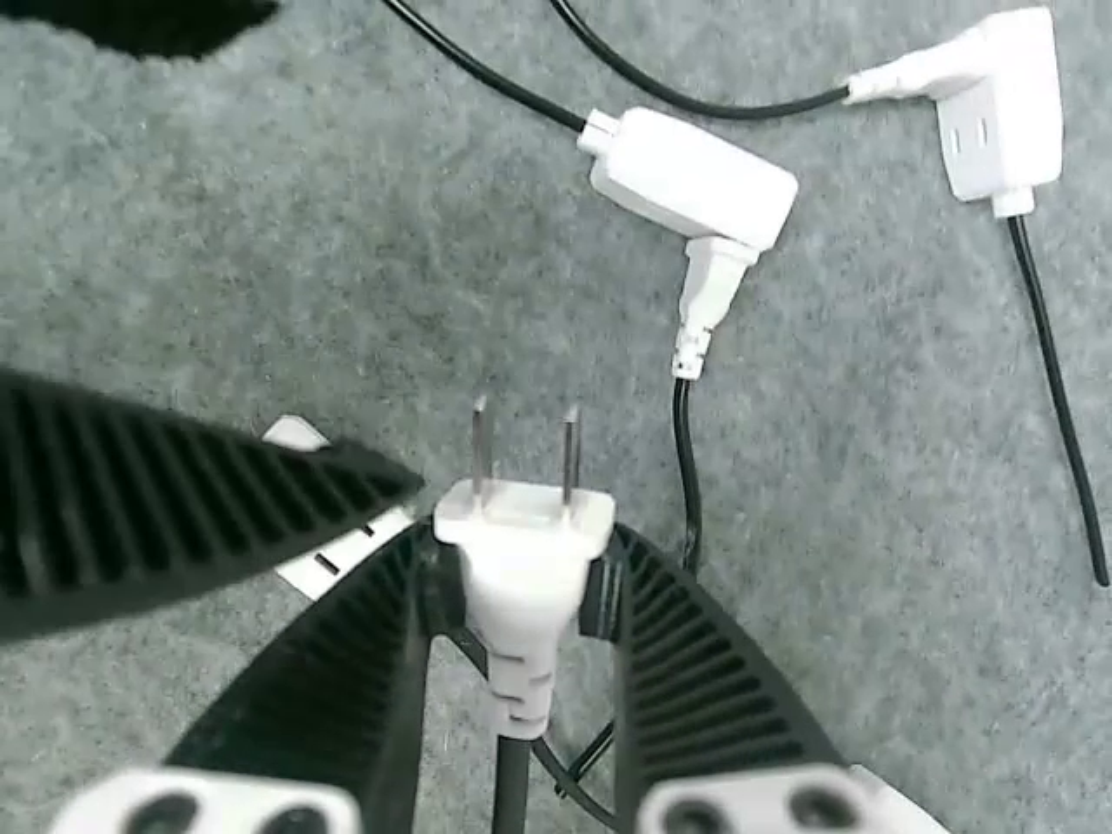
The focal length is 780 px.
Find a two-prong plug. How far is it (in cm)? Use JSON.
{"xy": [523, 530], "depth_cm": 12.2}
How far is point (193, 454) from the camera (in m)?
0.097
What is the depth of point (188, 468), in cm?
9.5
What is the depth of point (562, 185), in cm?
21.9
